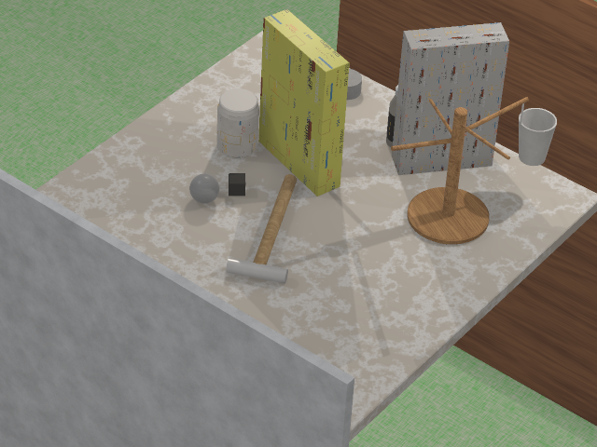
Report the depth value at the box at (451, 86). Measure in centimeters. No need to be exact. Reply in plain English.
Roughly 385 centimeters.
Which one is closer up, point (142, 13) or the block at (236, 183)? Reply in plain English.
Closer: the block at (236, 183)
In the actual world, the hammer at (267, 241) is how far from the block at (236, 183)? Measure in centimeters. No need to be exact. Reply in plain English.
Somewhere around 17 centimeters.
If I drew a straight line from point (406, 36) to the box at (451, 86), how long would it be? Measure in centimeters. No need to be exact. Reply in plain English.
Just about 13 centimeters.
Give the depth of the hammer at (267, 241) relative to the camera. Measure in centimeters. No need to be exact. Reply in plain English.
Around 377 centimeters.
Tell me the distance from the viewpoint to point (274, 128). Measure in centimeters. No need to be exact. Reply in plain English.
The camera is 395 centimeters from point (274, 128).
